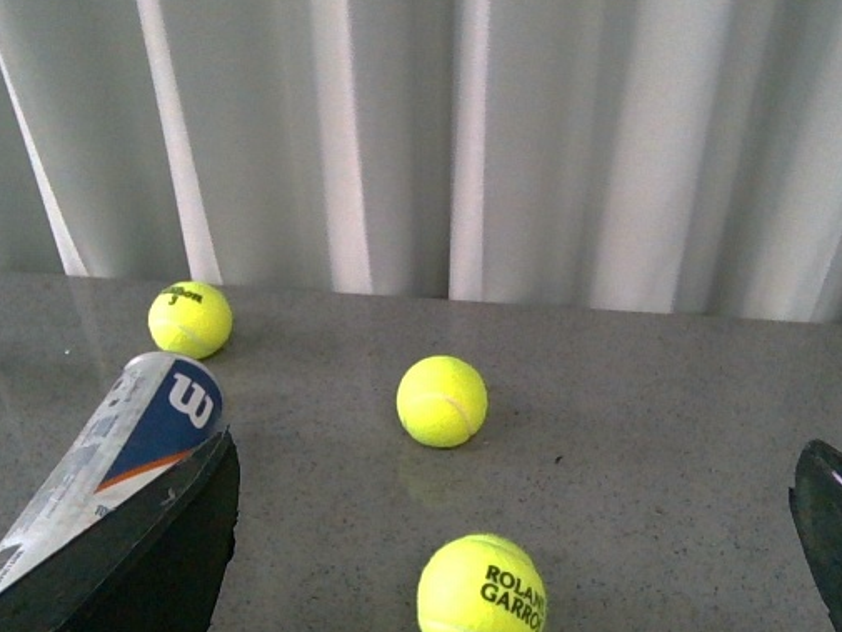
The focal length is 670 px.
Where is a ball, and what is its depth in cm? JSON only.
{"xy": [481, 594], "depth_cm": 32.2}
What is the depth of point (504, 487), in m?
0.470
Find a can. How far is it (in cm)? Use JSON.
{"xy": [159, 411], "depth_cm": 42.5}
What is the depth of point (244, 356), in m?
0.604
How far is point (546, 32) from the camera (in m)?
0.573
